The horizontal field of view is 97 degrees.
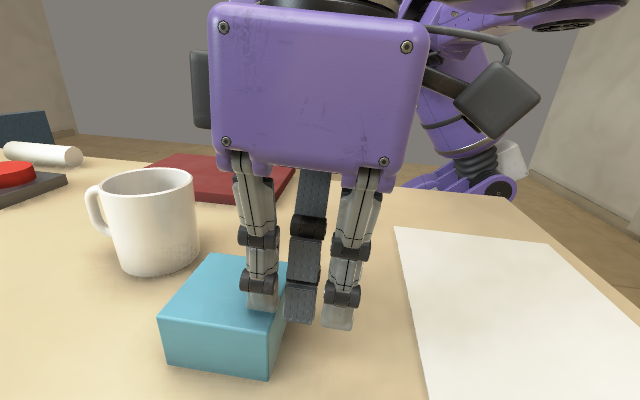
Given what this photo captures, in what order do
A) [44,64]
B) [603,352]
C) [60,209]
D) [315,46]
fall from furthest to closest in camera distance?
[44,64], [60,209], [603,352], [315,46]

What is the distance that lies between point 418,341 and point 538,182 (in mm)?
3841

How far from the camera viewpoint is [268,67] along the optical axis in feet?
0.330

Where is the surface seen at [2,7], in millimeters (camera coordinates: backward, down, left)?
(-3030, -2045, 3373)

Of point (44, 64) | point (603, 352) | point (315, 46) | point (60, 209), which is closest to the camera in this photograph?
point (315, 46)

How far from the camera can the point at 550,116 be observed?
10.475ft

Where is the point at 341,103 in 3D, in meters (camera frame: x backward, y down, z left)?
(-0.103, -0.035, -0.008)

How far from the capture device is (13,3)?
10.243 feet

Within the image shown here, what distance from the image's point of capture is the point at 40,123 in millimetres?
2278

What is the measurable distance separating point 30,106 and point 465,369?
4.918 metres

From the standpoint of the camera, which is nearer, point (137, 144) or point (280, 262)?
point (280, 262)

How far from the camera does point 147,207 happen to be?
0.879 feet

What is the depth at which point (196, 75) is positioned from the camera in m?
0.132

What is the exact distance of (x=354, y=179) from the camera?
0.118 meters

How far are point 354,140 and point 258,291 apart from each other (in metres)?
0.119

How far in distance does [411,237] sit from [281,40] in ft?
1.171

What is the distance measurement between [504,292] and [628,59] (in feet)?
10.939

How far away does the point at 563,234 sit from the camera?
83.64 inches

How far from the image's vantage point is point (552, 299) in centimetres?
30.4

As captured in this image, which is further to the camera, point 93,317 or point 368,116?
point 93,317

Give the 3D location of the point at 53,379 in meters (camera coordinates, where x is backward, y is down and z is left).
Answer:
(-0.201, 0.127, 0.188)

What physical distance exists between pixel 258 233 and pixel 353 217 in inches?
2.17

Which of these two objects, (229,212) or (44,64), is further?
(44,64)
